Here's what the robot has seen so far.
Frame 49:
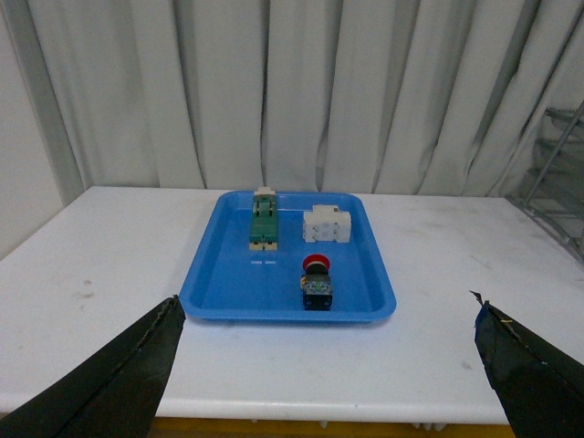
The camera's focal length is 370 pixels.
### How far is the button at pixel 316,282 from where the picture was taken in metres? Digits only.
0.449

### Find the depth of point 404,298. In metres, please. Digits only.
0.489

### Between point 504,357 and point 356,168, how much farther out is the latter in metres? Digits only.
0.631

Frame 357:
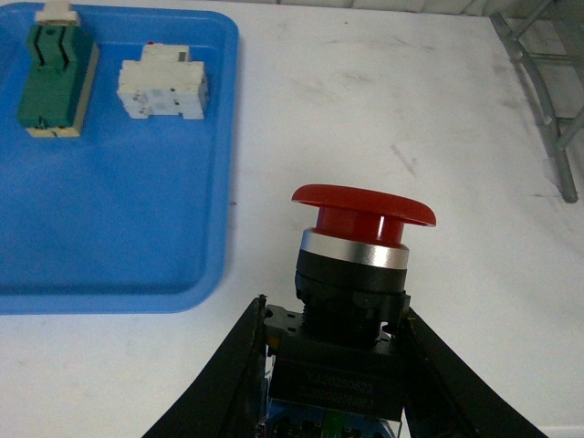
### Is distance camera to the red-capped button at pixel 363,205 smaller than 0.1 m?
yes

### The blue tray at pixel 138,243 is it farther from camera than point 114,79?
no

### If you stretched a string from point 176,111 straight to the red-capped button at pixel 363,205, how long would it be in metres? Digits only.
0.329

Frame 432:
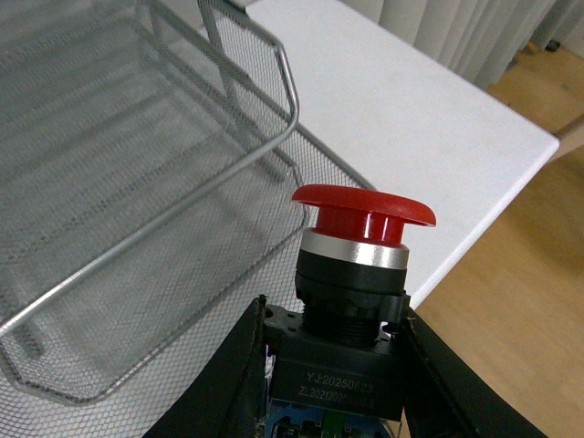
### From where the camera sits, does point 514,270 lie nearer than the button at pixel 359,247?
no

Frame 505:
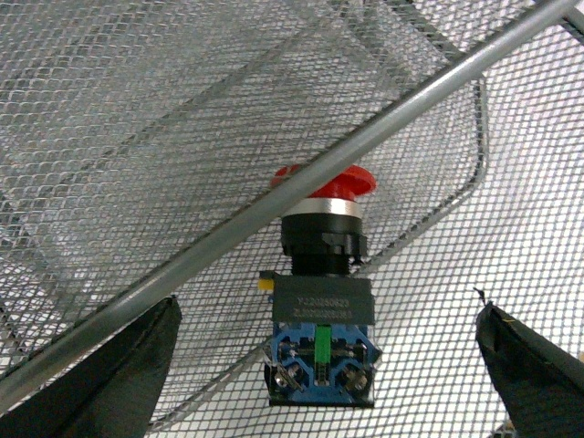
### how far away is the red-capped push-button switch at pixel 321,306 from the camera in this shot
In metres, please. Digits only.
0.114

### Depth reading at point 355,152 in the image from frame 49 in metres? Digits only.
0.698

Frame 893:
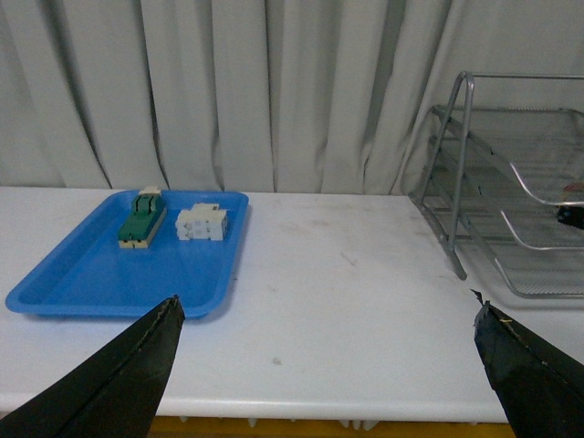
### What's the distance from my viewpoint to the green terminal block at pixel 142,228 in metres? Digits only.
0.579

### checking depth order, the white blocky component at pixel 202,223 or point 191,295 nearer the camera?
point 191,295

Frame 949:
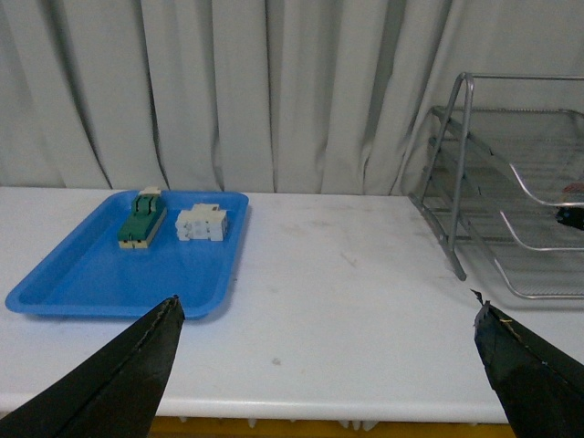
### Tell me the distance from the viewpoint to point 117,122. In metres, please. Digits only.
0.667

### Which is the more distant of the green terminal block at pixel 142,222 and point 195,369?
green terminal block at pixel 142,222

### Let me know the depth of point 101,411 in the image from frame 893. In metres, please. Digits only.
0.066

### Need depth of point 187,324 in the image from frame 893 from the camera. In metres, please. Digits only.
0.441

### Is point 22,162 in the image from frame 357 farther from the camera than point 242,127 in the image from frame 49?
no

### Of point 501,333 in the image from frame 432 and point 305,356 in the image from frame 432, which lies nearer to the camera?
point 305,356 in the image from frame 432

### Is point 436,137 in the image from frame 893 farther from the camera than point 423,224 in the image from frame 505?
yes

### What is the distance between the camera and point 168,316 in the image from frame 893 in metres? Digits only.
0.090

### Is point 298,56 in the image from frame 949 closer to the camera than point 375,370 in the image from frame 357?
no

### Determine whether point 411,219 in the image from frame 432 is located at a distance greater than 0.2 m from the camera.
no

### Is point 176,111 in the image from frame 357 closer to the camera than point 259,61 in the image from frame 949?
yes

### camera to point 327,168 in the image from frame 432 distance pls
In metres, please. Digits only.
0.261

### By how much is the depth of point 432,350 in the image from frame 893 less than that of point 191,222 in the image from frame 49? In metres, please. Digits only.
0.230

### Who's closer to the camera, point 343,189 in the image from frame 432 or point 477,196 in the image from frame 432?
point 343,189 in the image from frame 432

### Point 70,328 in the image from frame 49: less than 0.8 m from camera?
yes

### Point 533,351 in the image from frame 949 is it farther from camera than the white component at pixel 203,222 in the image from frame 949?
no

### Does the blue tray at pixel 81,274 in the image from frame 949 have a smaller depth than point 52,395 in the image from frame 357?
no

